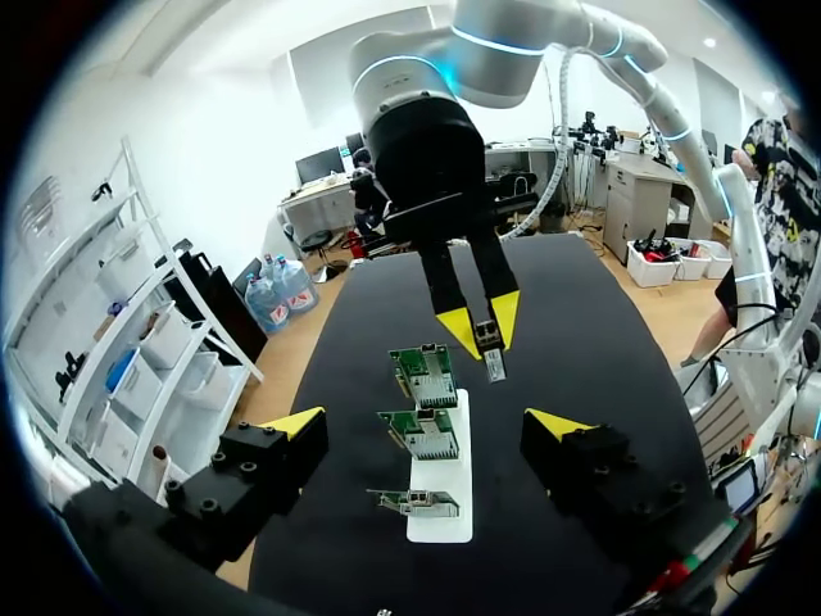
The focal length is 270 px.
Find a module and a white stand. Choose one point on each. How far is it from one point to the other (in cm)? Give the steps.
Module: pixel (423, 371), depth ≈ 30.7 cm
White stand: pixel (434, 475), depth ≈ 30.9 cm
Difference across the image ≈ 14.7 cm
Depth difference = 30.9 − 30.7 = 0.2 cm
Distance = √(difference across the image² + depth difference²) = √(14.7² + 0.2²) = 14.7 cm
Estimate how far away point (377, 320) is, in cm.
57.9
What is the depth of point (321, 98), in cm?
222.4
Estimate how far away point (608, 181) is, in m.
1.53
